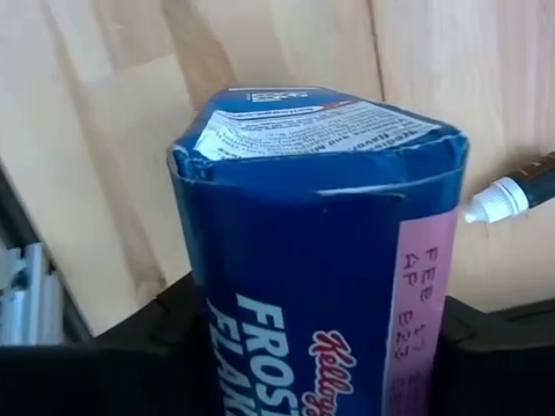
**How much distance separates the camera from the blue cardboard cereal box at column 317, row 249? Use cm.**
roughly 5.2cm

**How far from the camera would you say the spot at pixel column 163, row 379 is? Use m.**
roughly 0.052m

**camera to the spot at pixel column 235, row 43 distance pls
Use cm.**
roughly 15.7cm

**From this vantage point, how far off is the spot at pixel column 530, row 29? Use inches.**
roughly 6.3in

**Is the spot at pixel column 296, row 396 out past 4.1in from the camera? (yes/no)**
no

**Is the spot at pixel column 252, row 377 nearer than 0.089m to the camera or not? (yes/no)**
yes

